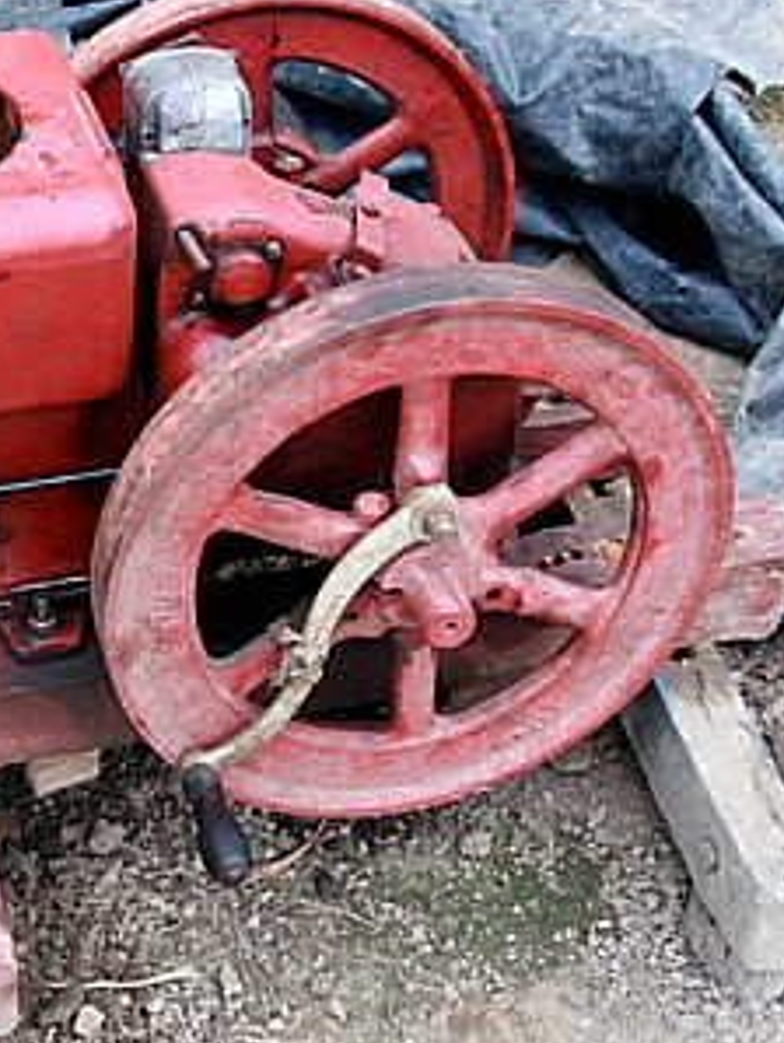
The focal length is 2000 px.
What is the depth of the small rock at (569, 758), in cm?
253.3
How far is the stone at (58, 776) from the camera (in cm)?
232.2
